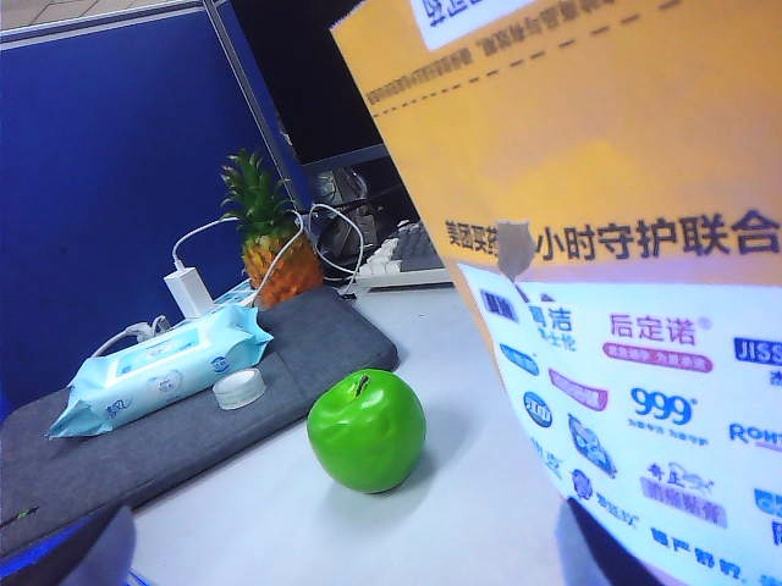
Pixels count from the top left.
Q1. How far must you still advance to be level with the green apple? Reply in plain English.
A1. Depth-wise, along the approach, the green apple lies in front of the fingers by 20.2 cm.

